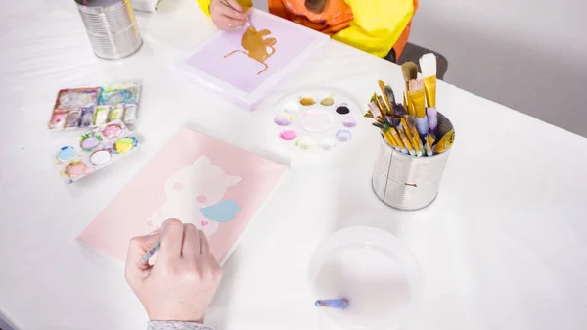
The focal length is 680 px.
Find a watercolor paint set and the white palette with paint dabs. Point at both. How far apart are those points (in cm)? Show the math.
Watercolor paint set: pixel (95, 106), depth ~ 118.5 cm
White palette with paint dabs: pixel (315, 120), depth ~ 113.8 cm
Offset across the image ~ 38.1 cm
Depth offset = 118.5 - 113.8 = 4.7 cm
Straight-line distance = sqrt(offset across the image**2 + depth offset**2) = sqrt(38.1**2 + 4.7**2) = 38.4 cm
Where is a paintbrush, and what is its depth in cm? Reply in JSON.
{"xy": [429, 88], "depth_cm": 90.8}
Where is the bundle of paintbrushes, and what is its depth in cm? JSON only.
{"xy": [412, 113], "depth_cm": 93.3}
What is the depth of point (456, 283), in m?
0.93
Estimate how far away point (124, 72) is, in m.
1.26
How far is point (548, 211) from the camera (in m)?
1.01
